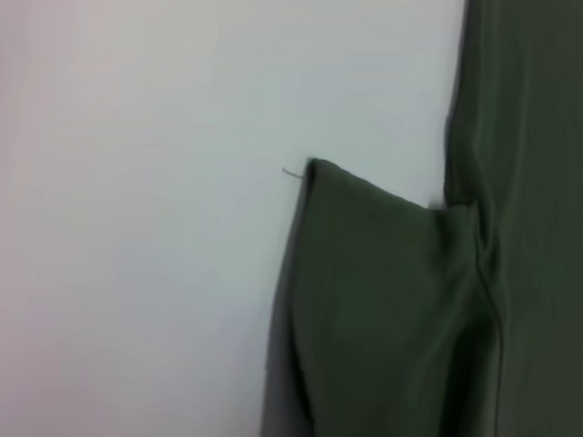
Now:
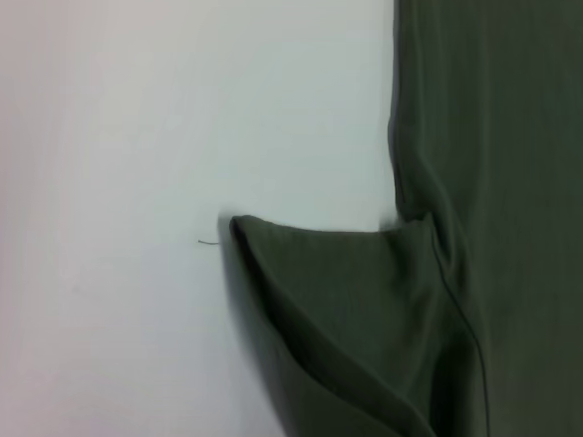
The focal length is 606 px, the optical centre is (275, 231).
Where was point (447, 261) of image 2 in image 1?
[483, 247]
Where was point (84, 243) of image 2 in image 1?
[198, 145]
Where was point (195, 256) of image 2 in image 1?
[283, 184]
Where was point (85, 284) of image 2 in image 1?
[195, 181]
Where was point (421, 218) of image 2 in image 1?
[468, 204]
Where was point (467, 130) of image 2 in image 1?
[510, 141]
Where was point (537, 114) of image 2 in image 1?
[565, 145]
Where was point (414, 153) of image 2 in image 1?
[467, 147]
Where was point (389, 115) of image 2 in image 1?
[448, 109]
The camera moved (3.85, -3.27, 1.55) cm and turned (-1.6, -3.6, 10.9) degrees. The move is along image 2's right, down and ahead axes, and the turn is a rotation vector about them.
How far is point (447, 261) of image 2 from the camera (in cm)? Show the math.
In image 1: (483, 247)
Lens distortion: small
With the camera's turn undone = (483, 247) rotated by (1.6, 3.6, -10.9) degrees = (524, 186)
Disparity in x = 524 - 447 = 77 px
Pixels from centre = 524 - 275 = 249 px
Depth = (focal length * move right - pixels from centre * move ahead) / disparity = (606 * 3.85 - 249 * 1.55) / 77 = (2333.1 - 385.95) / 77 = 1947.15 / 77 = 25.3 cm
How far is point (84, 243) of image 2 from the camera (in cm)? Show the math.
In image 1: (198, 145)
Lens distortion: small
With the camera's turn undone = (198, 145) rotated by (1.6, 3.6, -10.9) degrees = (220, 141)
Disparity in x = 220 - 84 = 136 px
Pixels from centre = 220 - 275 = -55 px
Depth = (focal length * move right - pixels from centre * move ahead) / disparity = (606 * 3.85 - (-55) * 1.55) / 136 = (2333.1 - (-85.25)) / 136 = 2418.35 / 136 = 17.8 cm
